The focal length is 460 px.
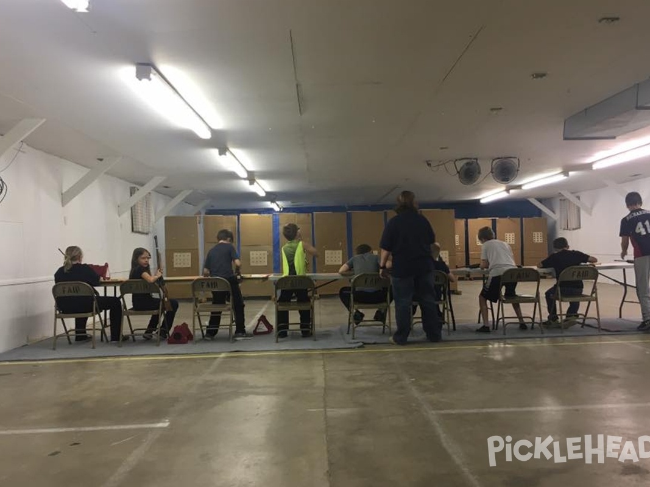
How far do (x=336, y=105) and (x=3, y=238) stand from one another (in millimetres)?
4433

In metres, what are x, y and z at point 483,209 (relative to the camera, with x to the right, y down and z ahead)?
(6.18, -1.34, 17.78)

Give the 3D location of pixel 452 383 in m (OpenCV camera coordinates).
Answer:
(1.08, 1.19, 3.87)

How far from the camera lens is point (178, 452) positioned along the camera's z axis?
9.02 ft

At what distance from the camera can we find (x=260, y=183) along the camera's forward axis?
37.6ft

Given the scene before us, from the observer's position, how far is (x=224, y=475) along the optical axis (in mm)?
2454

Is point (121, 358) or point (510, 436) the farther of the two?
point (121, 358)

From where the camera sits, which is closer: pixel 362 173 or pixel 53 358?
pixel 53 358

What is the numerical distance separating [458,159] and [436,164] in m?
0.54

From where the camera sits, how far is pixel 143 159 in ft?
27.0

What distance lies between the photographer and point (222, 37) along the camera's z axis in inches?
143

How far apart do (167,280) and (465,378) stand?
4.12 meters

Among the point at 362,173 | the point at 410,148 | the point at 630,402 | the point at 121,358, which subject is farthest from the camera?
the point at 362,173

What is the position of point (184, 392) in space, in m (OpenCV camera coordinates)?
(-1.17, 1.25, 3.92)

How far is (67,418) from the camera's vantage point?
134 inches

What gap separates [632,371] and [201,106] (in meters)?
5.17

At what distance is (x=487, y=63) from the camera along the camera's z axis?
427cm

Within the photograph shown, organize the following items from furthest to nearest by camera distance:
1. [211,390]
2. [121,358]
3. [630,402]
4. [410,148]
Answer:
[410,148], [121,358], [211,390], [630,402]

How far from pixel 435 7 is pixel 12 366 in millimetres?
5410

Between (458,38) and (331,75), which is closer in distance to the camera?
(458,38)

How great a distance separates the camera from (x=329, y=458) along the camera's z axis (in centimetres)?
258

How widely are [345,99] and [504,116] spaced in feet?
7.54

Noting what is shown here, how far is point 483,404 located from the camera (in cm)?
334
